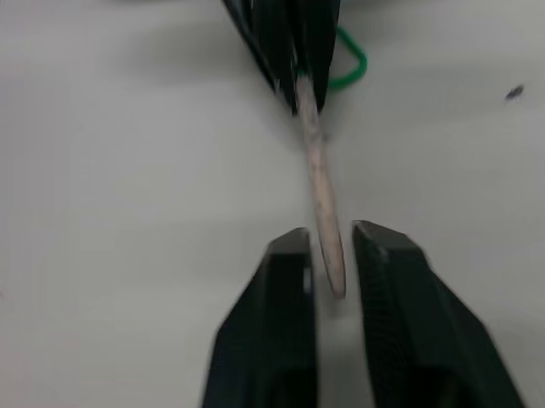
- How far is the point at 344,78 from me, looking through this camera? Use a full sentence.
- The estimated depth of the point at 344,78 from the camera is 0.121 m.
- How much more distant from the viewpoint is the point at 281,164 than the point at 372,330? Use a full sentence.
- The camera's distance to the point at 281,164 is greater than its distance to the point at 372,330 by 0.033 m.
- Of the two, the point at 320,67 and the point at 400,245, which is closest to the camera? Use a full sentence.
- For the point at 320,67 versus the point at 400,245, closer to the camera is the point at 400,245.
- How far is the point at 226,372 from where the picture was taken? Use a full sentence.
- Relative to the camera, the point at 226,372 sits at a depth of 0.063 m.
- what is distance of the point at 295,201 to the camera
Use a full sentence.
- The point at 295,201 has a depth from the camera of 0.106 m.
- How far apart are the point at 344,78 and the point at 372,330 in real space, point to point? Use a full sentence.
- In the real scene, the point at 344,78 and the point at 372,330 are separated by 0.073 m, point to point.
